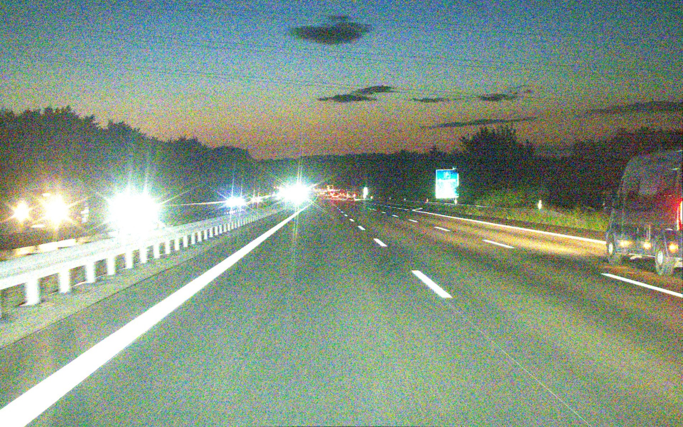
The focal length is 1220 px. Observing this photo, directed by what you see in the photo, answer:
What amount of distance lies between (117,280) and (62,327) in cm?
763

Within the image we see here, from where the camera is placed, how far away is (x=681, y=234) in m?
23.0

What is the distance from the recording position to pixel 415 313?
15.6 meters

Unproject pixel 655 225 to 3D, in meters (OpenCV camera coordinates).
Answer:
(6.46, 0.33, 24.89)

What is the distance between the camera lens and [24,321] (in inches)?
564

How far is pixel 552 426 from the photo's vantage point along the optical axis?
8186mm

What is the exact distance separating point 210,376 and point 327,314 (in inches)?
212

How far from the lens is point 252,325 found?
46.2 ft

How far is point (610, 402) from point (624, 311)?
24.5 ft

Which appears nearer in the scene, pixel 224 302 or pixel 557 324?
pixel 557 324

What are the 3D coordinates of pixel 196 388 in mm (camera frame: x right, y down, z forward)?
(-1116, 1388, 9527)

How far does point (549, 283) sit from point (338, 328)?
856 cm

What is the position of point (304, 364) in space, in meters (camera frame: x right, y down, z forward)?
(-0.31, 1.38, 10.93)

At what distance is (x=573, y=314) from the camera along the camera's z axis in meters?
15.8

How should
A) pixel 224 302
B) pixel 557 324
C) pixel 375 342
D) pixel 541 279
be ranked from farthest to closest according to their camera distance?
pixel 541 279, pixel 224 302, pixel 557 324, pixel 375 342

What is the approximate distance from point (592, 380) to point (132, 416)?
157 inches

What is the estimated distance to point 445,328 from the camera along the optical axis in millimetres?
14050

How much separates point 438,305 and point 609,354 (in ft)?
17.2

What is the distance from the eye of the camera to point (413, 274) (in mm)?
23211

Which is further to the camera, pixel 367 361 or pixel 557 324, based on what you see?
pixel 557 324

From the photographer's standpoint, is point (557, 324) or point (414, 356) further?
point (557, 324)

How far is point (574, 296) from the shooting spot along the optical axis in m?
18.6

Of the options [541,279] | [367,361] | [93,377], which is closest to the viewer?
[93,377]
